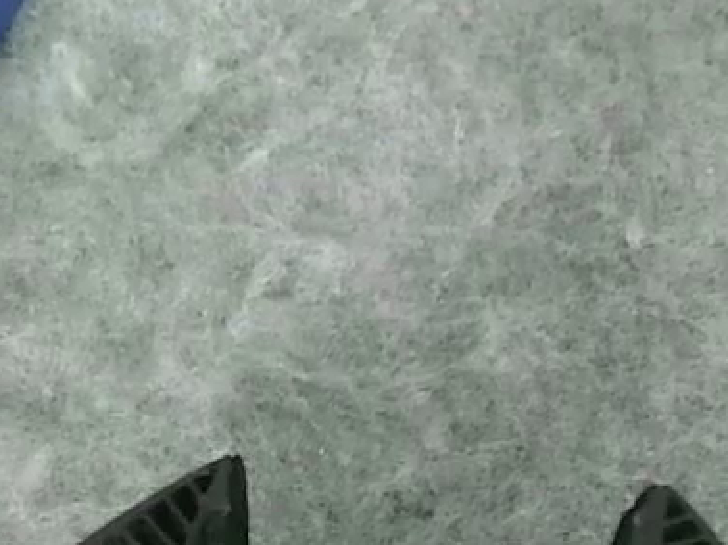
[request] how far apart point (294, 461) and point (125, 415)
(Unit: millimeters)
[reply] About 31 millimeters.
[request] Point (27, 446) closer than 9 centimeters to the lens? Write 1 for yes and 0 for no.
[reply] 0
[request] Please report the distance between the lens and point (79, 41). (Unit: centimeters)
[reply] About 15.8 centimeters.
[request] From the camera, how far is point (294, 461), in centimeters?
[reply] About 15.2 centimeters.
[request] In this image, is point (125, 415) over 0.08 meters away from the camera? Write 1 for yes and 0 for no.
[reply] 1
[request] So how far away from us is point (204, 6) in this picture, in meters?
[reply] About 0.163 meters.
